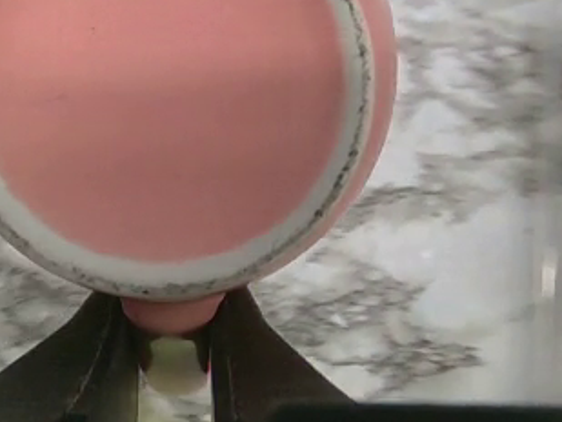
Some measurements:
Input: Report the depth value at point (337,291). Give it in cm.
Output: roughly 39.3 centimeters
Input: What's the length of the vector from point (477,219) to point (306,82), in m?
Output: roughly 0.351 meters
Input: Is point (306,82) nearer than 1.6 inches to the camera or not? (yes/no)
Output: no
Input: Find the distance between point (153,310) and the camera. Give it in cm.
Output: roughly 11.2 centimeters
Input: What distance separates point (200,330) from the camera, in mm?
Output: roughly 118 millimeters
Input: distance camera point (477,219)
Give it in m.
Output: roughly 0.423 meters
